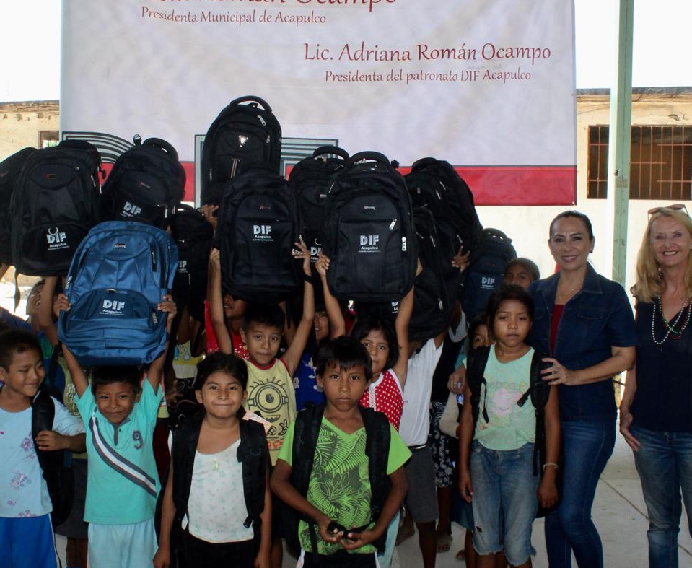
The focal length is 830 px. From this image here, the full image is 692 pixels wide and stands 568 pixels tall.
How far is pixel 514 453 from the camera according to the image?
3.76 meters

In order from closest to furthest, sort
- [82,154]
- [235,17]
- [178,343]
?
1. [82,154]
2. [178,343]
3. [235,17]

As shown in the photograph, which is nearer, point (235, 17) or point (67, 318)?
point (67, 318)

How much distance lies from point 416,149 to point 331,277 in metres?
2.95

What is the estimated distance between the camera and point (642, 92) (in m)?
14.3

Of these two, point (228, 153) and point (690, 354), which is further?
point (228, 153)

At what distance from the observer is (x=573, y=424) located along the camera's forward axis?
3.84 m

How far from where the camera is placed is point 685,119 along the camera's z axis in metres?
15.1

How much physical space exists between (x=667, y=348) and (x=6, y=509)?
299 centimetres

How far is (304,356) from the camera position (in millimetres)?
4540

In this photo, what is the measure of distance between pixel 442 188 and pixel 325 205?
0.85m

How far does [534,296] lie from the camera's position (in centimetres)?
404

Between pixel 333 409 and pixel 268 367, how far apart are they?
0.75 meters

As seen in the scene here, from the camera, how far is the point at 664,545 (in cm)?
392

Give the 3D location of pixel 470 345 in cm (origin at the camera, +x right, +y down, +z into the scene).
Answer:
(66, 33, 449)

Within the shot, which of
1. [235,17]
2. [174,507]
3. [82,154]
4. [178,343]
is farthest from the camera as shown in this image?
[235,17]

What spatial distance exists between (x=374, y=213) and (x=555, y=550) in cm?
185

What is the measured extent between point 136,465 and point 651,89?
12946 millimetres

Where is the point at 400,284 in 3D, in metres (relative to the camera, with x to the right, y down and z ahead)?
(0.26, 0.00, 3.95)

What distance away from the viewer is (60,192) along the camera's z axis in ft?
12.8

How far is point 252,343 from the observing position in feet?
13.0

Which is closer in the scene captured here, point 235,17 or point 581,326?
point 581,326

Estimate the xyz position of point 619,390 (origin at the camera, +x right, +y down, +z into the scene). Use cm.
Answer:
(246, 96, 761)
